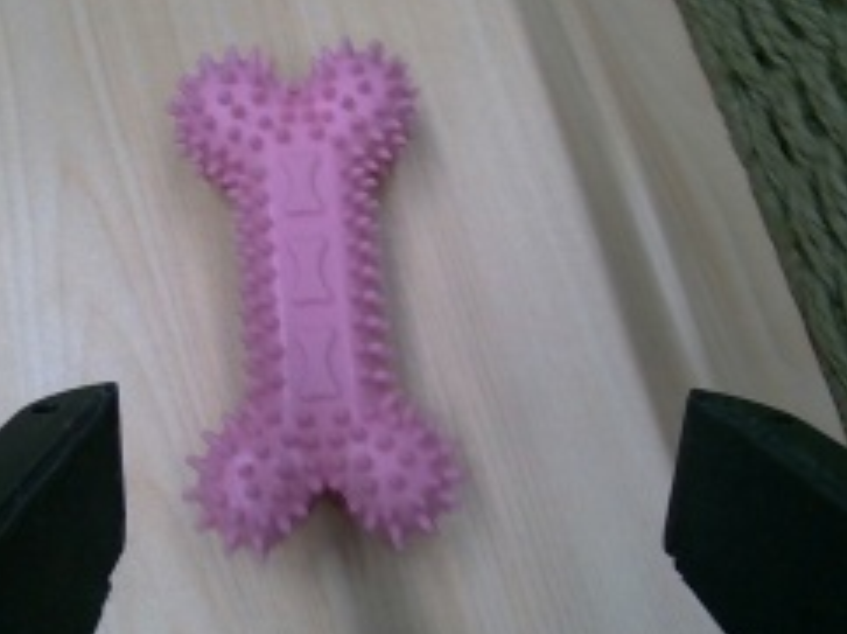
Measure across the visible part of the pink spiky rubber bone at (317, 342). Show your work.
Physical size ≈ 9.5 cm
Endpoints: (304, 77), (325, 493)
Apparent size = √((325 - 304)² + (493 - 77)²) = 417 px
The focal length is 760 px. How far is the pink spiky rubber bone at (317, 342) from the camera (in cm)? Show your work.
Depth = focal length × physical size / apparent size = 760 × 9.5 / 417 = 17.3 cm
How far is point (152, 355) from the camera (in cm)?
18.9
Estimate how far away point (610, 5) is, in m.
0.208
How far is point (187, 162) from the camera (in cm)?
20.0
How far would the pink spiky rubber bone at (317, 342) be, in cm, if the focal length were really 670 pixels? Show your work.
Depth = focal length × physical size / apparent size = 670 × 9.5 / 417 = 15.3 cm
